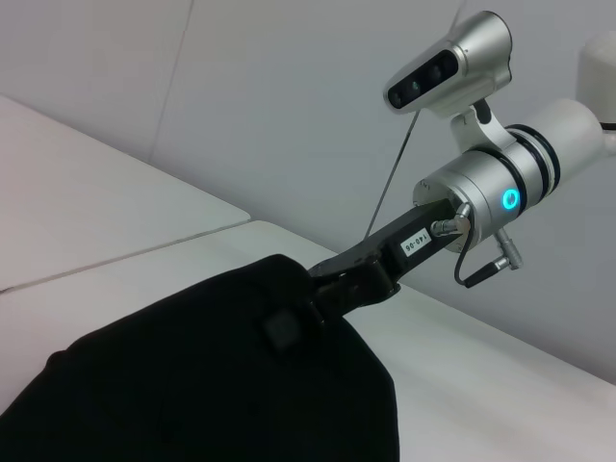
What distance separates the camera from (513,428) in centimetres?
55.1

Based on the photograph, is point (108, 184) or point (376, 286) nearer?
point (376, 286)

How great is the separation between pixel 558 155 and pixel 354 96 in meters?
0.430

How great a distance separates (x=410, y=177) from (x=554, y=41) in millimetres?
249

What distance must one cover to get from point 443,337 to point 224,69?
50.9 centimetres

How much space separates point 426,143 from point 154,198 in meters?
0.386

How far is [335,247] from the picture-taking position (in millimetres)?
899

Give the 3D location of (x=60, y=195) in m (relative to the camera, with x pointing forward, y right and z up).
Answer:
(0.690, -0.282, 0.045)

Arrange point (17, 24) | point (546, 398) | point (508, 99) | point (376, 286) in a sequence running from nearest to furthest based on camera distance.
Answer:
1. point (376, 286)
2. point (546, 398)
3. point (508, 99)
4. point (17, 24)

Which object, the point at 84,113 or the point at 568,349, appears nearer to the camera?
the point at 568,349

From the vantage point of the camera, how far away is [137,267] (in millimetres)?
587

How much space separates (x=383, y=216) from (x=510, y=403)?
344 mm

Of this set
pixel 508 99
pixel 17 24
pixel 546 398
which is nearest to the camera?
pixel 546 398

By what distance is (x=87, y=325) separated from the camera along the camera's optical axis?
18.08 inches

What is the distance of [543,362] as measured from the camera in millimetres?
749

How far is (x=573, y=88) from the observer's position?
756 mm

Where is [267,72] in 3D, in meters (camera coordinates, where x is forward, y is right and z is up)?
(0.878, -0.052, 0.242)

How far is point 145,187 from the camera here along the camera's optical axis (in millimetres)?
839

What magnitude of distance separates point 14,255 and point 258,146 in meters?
0.455

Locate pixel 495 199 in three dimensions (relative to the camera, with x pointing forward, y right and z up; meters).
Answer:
(0.436, 0.143, 0.026)

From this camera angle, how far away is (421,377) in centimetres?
58.4

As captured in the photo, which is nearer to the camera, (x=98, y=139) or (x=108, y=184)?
(x=108, y=184)

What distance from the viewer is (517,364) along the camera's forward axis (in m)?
0.710
